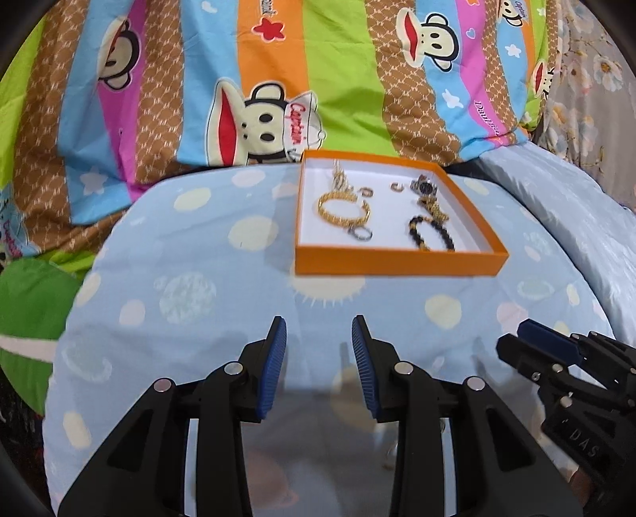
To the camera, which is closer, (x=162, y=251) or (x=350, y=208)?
(x=162, y=251)

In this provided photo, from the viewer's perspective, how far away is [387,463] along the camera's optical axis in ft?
0.333

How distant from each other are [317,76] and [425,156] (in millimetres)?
265

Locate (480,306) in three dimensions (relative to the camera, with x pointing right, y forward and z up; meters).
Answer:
(0.146, 0.181, -0.043)

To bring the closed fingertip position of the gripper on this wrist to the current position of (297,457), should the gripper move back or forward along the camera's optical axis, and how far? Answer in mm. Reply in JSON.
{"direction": "back", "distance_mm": 25}

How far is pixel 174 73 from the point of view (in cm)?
31.1

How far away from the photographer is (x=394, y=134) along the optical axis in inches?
16.52

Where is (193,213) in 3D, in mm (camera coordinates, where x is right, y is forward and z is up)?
(-144, 256, 52)

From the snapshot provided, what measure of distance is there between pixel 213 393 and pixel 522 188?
1.696 ft

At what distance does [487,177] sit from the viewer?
40.9cm

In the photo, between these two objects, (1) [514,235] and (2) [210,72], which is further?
(2) [210,72]

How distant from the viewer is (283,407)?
127mm

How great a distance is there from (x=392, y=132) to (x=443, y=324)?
39.0 cm

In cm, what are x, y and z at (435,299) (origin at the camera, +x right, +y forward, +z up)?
(9.9, 18.6, -3.5)

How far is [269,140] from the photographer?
1.225 feet

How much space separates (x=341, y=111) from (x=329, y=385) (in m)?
0.448

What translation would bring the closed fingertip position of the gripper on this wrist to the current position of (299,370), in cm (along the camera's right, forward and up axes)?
(-1.1, 1.5, -3.7)

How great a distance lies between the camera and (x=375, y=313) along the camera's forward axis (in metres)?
0.176

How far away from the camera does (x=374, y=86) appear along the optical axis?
1.251 feet

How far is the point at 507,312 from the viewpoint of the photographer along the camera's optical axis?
17.5cm

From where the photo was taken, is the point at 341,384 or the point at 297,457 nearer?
the point at 297,457

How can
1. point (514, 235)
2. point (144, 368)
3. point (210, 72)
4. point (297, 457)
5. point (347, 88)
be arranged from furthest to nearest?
1. point (347, 88)
2. point (210, 72)
3. point (514, 235)
4. point (144, 368)
5. point (297, 457)

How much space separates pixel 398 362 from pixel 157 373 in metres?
0.157

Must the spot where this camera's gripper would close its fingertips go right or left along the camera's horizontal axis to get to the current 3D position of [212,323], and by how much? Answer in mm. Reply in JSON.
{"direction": "left", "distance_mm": 77}

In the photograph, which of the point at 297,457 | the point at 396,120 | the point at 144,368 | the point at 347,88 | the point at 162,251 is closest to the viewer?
the point at 297,457

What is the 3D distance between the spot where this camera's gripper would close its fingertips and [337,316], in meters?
0.047

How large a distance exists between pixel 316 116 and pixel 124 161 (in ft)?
1.282
